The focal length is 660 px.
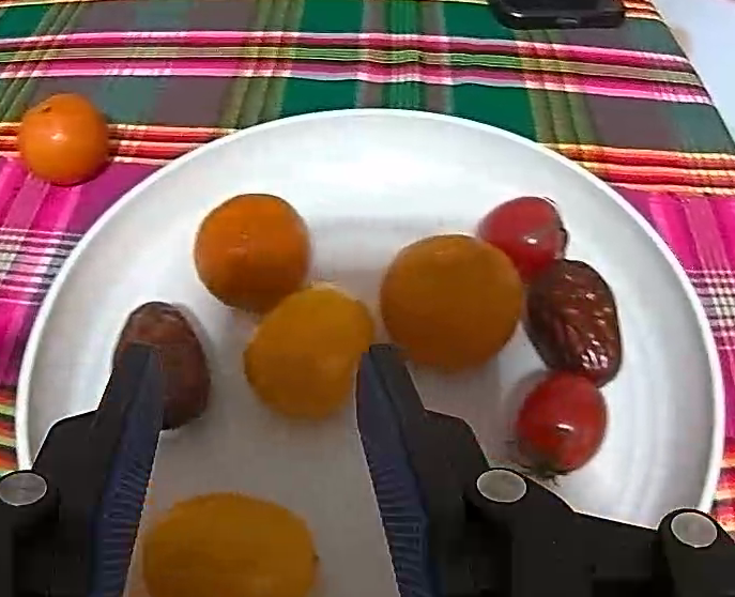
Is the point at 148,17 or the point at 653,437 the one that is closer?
the point at 653,437

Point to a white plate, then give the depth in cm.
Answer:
[665, 335], 18.5 cm

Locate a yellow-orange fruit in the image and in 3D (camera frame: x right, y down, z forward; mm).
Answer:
(229,560), at (-27, 57, 132)

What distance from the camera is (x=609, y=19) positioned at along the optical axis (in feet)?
1.019

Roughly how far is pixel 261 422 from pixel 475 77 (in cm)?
18.3

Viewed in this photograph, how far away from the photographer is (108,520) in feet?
0.256

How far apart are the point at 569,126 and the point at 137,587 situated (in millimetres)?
232

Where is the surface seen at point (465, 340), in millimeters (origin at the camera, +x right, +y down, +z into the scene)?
(26, 11, 172)

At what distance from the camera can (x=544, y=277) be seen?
7.60 inches

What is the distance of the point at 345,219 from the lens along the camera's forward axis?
8.80 inches

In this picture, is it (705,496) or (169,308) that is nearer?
(705,496)

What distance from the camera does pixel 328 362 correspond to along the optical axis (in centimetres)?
16.6

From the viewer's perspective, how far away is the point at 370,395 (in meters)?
0.114

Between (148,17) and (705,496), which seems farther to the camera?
(148,17)

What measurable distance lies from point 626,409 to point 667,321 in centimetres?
2.8

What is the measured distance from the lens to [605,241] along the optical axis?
0.203m

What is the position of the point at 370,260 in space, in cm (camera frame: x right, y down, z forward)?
(0.1, -1.2, 21.5)

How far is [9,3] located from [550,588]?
16.09 inches

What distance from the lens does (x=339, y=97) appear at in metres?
0.271
